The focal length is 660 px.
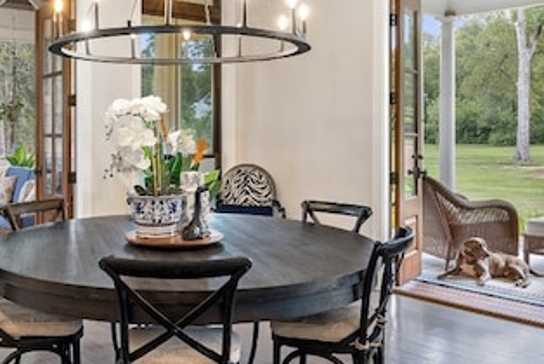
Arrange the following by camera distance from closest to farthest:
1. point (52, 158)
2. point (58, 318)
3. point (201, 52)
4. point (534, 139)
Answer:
1. point (58, 318)
2. point (52, 158)
3. point (201, 52)
4. point (534, 139)

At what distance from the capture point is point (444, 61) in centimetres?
822

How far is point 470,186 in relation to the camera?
9.71 metres

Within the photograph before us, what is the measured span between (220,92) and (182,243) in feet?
11.3

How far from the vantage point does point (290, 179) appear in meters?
5.63

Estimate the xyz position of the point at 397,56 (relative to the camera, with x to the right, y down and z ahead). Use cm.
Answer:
(93, -96, 516)

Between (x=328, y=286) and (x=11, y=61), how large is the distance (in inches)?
301

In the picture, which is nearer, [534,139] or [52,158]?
[52,158]

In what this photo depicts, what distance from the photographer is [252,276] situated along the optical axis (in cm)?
230

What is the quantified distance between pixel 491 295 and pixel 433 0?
3.87 m

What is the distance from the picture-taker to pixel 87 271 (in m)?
2.27

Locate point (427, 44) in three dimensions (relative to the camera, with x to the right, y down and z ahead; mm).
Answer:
(1905, -1736, 8563)

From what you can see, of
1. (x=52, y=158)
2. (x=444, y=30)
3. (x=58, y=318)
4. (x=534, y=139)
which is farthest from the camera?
(x=534, y=139)

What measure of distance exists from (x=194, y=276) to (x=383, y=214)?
3.27 metres

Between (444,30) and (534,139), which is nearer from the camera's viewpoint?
(444,30)

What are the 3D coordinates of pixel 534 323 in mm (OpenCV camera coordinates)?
(1562, 845, 4370)

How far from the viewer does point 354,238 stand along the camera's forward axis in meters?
3.06

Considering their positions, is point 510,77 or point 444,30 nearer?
point 444,30

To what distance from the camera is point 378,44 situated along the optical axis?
16.4ft

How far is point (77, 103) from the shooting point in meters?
4.77

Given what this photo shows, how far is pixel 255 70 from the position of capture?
19.1 feet

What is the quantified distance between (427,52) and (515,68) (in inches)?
68.8

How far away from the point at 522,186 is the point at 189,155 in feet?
24.6
